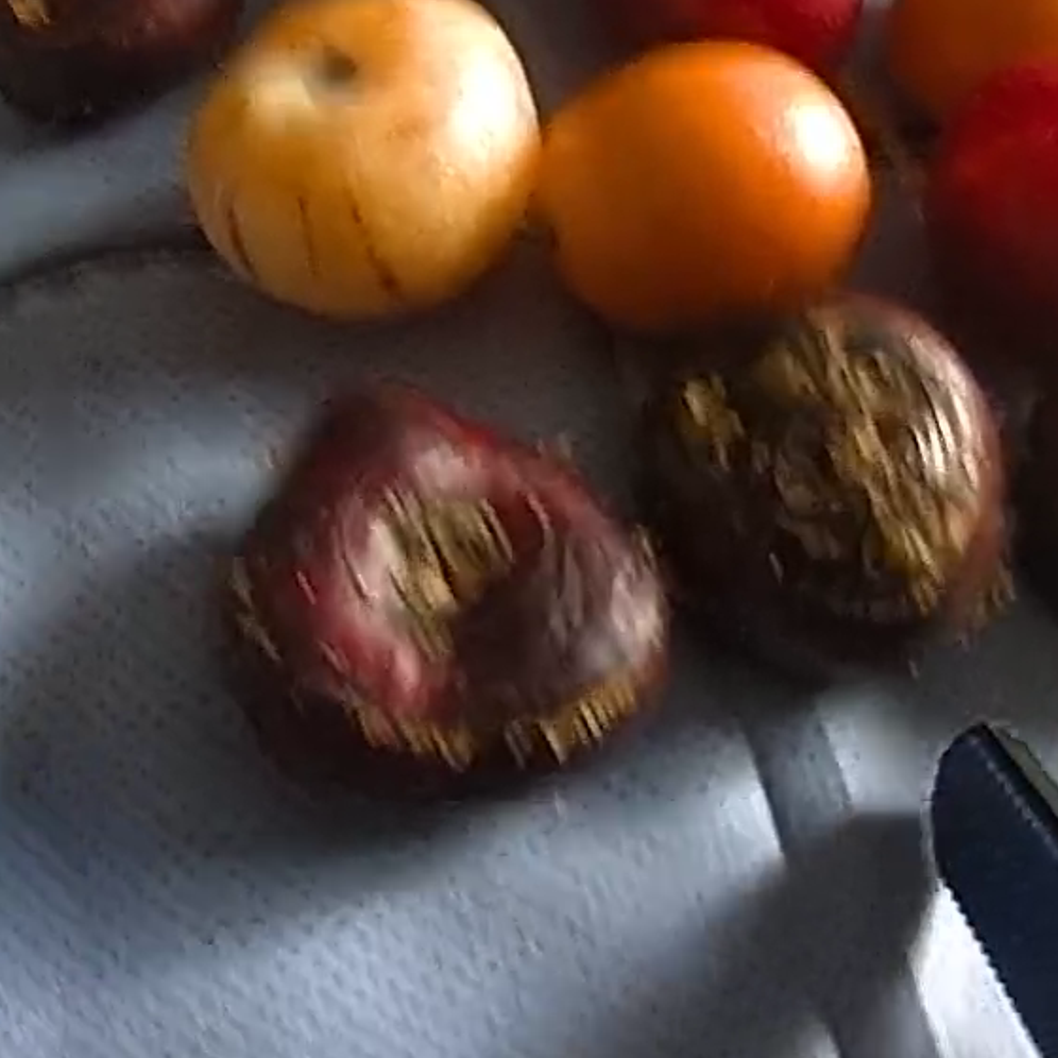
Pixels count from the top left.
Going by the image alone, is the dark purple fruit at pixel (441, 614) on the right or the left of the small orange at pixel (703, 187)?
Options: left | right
left
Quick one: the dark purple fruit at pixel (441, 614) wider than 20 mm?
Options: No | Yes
Yes
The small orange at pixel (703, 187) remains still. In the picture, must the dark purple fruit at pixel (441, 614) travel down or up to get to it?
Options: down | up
up
